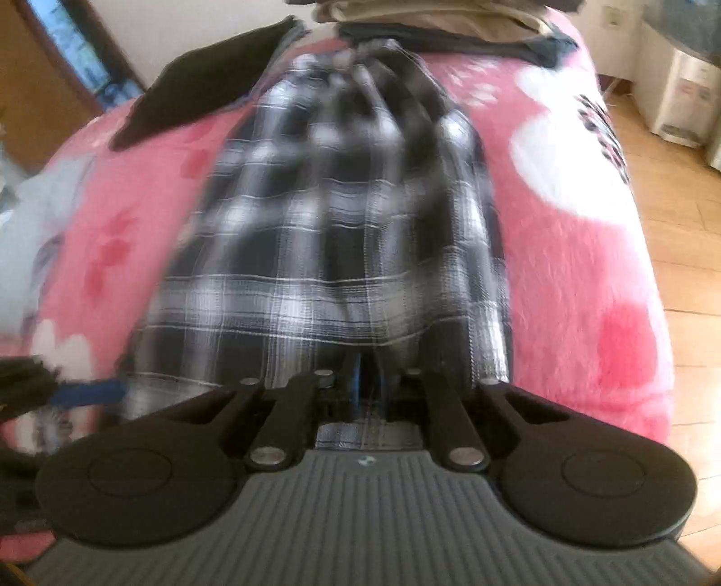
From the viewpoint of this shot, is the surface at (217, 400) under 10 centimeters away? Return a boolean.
True
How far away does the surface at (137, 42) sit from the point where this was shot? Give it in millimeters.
1069 millimeters.
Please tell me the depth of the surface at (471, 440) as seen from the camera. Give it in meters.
0.062 meters.
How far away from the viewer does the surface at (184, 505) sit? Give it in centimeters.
4.2 centimeters.
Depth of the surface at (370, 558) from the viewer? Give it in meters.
0.037 meters.
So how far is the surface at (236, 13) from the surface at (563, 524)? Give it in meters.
1.651 meters.
